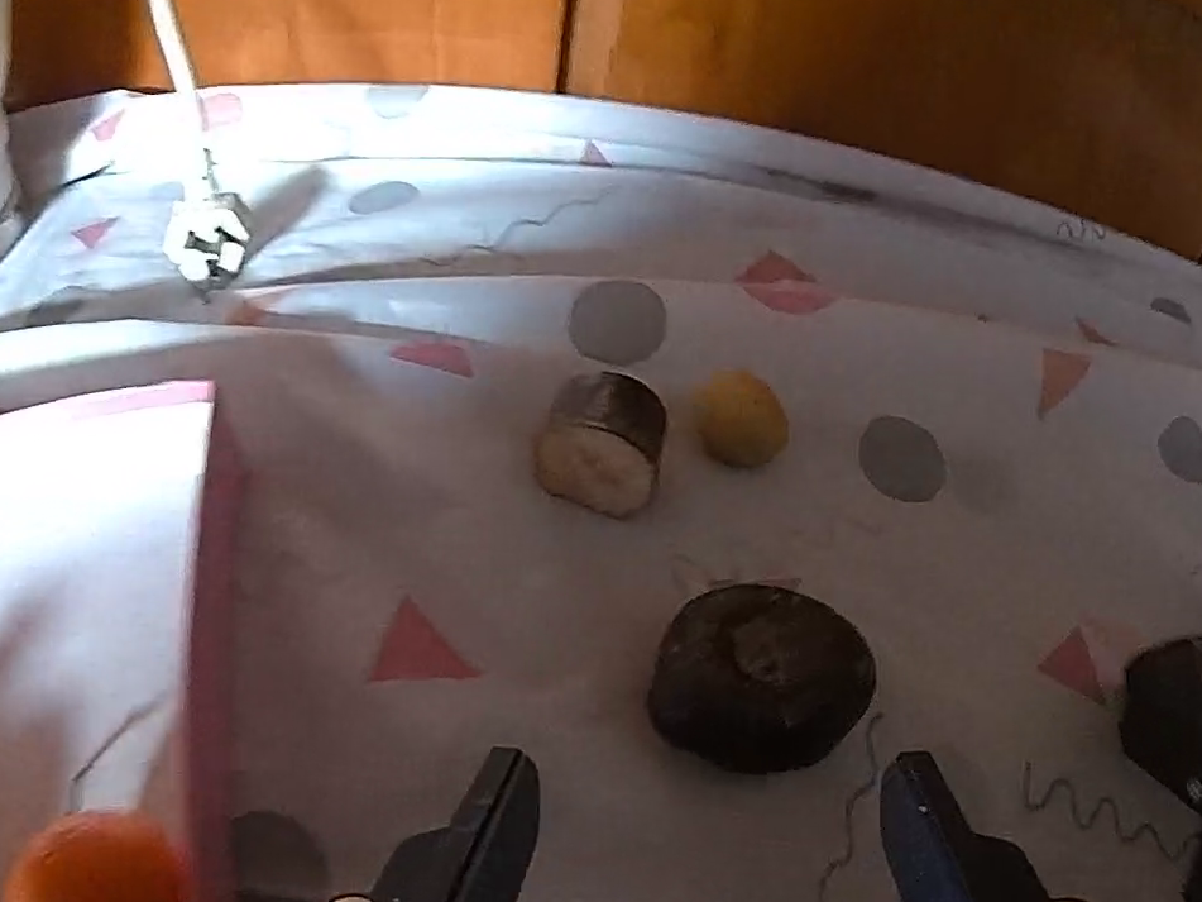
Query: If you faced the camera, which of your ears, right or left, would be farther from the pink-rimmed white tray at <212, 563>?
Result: left
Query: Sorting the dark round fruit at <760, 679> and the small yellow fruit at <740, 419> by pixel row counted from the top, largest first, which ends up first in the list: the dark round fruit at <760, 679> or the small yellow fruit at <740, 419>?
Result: the dark round fruit
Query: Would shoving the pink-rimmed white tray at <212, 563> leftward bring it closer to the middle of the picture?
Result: no
